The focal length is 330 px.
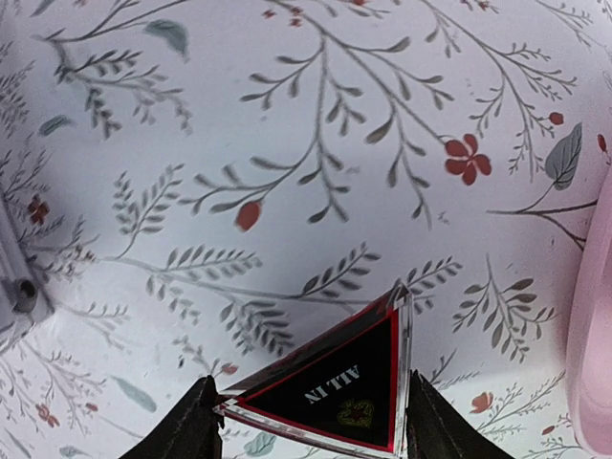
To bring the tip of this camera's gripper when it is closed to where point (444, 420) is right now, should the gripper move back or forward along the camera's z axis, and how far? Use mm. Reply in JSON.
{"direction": "back", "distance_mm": 30}

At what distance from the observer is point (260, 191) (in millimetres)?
109

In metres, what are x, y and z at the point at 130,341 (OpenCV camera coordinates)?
(-0.074, 0.048, 0.117)

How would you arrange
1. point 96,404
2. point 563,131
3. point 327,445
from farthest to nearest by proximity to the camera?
1. point 96,404
2. point 563,131
3. point 327,445

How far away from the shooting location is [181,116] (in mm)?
106

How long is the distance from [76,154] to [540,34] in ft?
0.662

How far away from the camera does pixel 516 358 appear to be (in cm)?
11.3

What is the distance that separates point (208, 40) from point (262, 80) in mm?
28

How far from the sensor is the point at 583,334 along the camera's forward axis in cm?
8.2

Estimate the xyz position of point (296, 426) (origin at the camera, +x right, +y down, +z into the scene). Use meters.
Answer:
(-0.003, 0.054, 0.077)

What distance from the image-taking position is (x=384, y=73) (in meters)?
0.103

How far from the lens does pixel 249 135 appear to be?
10.7 centimetres

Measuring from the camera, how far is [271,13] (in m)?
0.101

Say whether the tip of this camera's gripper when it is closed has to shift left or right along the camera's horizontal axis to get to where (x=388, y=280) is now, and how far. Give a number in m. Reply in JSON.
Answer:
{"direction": "right", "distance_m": 0.027}

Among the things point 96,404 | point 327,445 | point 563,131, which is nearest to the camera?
point 327,445

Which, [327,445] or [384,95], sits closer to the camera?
[327,445]

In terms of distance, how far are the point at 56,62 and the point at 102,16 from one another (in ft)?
0.099

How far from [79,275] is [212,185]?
7.3cm

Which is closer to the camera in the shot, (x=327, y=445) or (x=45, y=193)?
(x=327, y=445)

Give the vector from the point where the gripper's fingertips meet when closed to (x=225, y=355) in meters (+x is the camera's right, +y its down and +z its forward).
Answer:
(-0.033, -0.004, 0.022)

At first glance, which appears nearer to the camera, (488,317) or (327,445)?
(327,445)

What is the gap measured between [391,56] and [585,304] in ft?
0.368

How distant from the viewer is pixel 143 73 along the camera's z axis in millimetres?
105

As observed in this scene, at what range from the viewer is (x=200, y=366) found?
0.383 feet

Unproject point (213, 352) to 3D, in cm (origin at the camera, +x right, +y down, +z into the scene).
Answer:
(-3.6, 4.8, 11.6)

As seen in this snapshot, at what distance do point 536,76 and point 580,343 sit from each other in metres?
0.104

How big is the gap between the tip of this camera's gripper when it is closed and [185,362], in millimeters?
56
